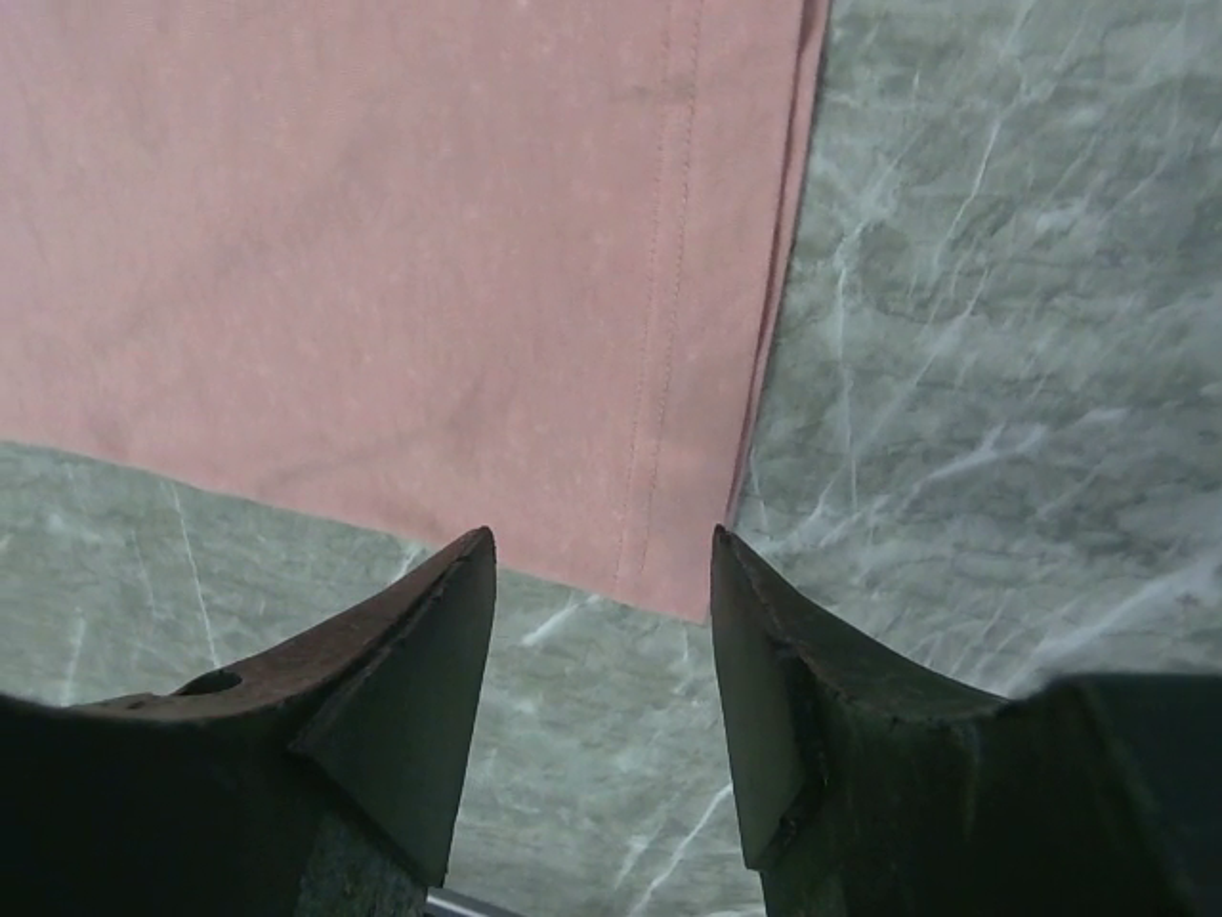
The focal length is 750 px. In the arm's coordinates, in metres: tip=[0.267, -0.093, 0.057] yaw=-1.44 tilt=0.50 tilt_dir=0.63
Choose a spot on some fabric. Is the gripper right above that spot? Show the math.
Fabric: at (426, 268)
Where the gripper would land: (655, 449)
Error right in the image ~ -0.059 m
Error up in the image ~ 0.043 m
Image right, in the arm's axes = (cos(yaw), sin(yaw)) = (cos(-1.44), sin(-1.44)) = (0.130, -0.991)
Image up, in the arm's axes = (-sin(yaw), cos(yaw)) = (0.991, 0.130)
Move = error right * image right + error up * image up = -0.059 * (0.130, -0.991) + 0.043 * (0.991, 0.130) = (0.035, 0.064) m
New position = tip + move = (0.267, -0.093) + (0.035, 0.064) = (0.302, -0.029) m
Length of the move = sqrt(0.035**2 + 0.064**2) = 0.073 m
Lined up (within 0.02 m)? 0.073 >= 0.02, so no
